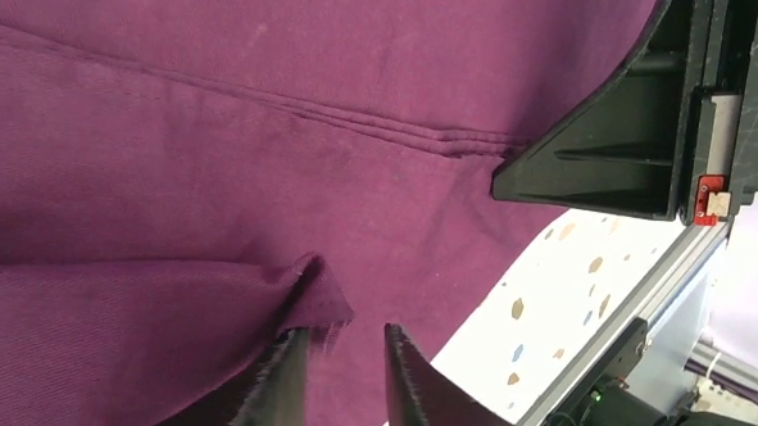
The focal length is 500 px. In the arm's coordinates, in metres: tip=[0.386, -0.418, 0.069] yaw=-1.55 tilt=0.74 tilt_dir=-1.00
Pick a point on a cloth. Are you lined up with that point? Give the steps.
Cloth: pixel (195, 105)
Spot straight below the gripper: (324, 310)
Gap right in the image ~ -0.022 m
Gap up in the image ~ 0.060 m
Image right, in the arm's axes = (cos(yaw), sin(yaw)) = (cos(-1.55), sin(-1.55)) = (0.021, -1.000)
Image up, in the arm's axes = (-sin(yaw), cos(yaw)) = (1.000, 0.021)
Move = gap right * image right + gap up * image up = -0.022 * (0.021, -1.000) + 0.060 * (1.000, 0.021) = (0.060, 0.023) m
Target = tip + move = (0.386, -0.418) + (0.060, 0.023) = (0.446, -0.395) m
Distance to move = sqrt(0.060**2 + 0.023**2) = 0.064 m
Lined up (within 0.02 m)? 0.064 >= 0.02, so no
